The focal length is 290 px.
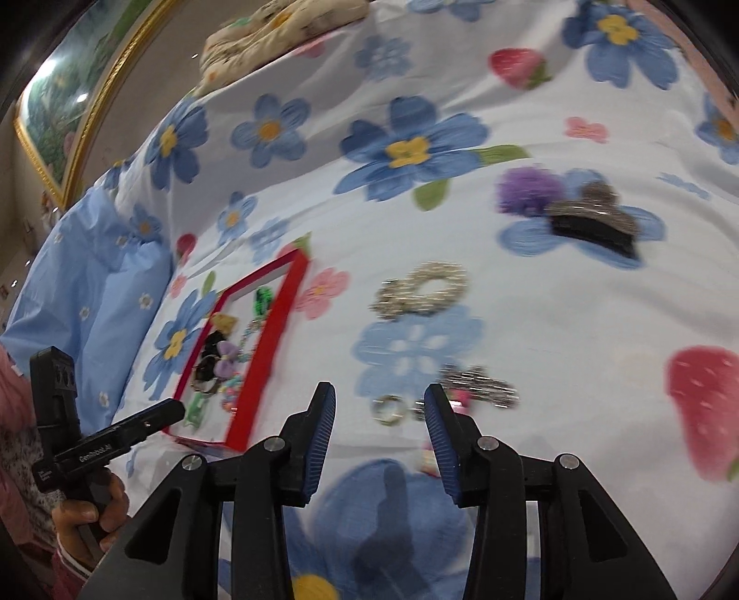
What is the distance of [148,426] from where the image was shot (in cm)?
15.5

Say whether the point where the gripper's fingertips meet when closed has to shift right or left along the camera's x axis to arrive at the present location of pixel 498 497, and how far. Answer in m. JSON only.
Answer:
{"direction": "right", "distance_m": 0.029}

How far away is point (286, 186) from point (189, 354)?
0.394 meters

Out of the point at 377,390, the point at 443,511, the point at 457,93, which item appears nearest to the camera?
the point at 443,511

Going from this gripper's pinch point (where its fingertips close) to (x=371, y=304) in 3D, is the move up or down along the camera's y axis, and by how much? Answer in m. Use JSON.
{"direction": "up", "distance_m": 0.049}

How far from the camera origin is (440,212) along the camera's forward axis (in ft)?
1.043

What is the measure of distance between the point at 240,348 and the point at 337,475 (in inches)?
10.22

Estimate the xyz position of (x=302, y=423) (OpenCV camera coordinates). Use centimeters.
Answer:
(-2.5, 3.7, 9.1)

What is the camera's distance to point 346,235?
1.262ft

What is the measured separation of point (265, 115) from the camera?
44.9cm

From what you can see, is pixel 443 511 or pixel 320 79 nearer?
pixel 443 511

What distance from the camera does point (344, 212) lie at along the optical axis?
0.419m

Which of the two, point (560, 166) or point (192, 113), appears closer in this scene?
point (560, 166)

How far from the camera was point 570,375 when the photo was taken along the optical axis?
150 mm

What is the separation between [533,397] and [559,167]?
292 mm

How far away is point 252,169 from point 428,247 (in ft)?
1.569

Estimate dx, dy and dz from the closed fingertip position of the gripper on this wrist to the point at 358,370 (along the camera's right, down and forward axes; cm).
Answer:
(-1.6, 1.0, 11.4)

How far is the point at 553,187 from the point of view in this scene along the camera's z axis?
22.5 cm

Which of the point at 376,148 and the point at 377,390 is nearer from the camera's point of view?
the point at 377,390

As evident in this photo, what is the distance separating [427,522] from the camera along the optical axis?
0.123 metres

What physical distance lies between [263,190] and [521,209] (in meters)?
0.540

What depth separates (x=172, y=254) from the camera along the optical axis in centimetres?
72.1

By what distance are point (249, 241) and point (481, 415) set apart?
55.9 centimetres

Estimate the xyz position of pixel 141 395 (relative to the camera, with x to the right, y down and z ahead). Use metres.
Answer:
(-0.529, 0.178, 0.461)

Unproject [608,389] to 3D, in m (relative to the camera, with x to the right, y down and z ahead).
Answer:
(0.145, 0.045, 0.129)

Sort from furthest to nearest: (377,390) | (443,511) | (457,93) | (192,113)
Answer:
(192,113)
(457,93)
(377,390)
(443,511)

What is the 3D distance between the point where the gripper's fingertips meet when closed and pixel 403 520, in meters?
0.080
